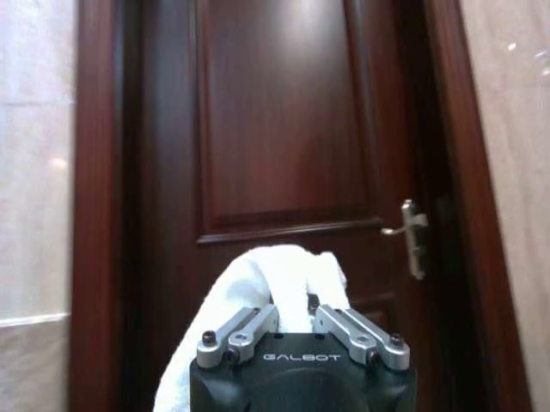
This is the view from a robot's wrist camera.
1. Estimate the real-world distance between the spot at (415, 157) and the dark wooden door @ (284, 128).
That's roughly 34.1cm.
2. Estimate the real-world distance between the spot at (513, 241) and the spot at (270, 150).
That's roughly 56.1cm.
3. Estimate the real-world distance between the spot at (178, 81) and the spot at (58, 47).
That's roughly 24.0cm.
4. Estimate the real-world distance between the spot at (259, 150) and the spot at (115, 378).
That's roughly 44.9cm.
